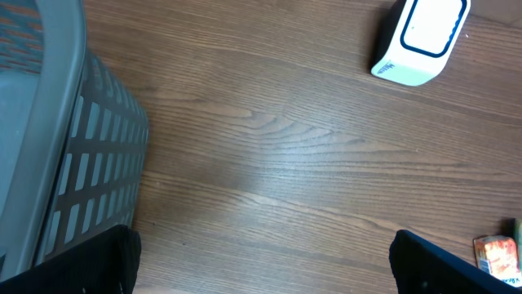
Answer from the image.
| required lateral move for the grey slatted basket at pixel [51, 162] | Left |
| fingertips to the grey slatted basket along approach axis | 4.6 centimetres |
